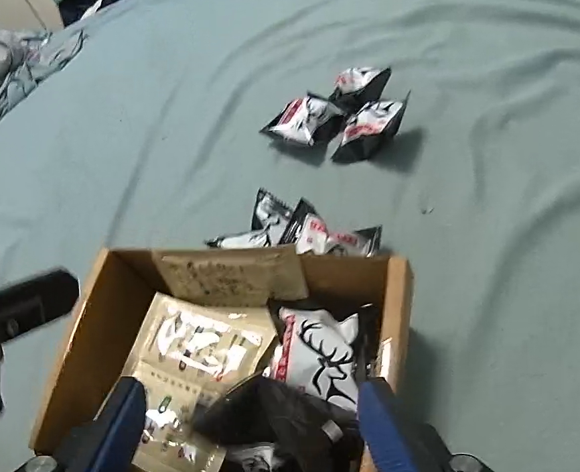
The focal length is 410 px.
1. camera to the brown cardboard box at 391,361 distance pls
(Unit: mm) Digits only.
141
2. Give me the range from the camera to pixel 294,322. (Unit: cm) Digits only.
18.1
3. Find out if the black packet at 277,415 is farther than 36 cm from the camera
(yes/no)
No.
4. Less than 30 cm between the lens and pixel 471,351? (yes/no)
Yes.
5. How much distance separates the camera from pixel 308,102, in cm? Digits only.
33.4
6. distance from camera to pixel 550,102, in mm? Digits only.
308
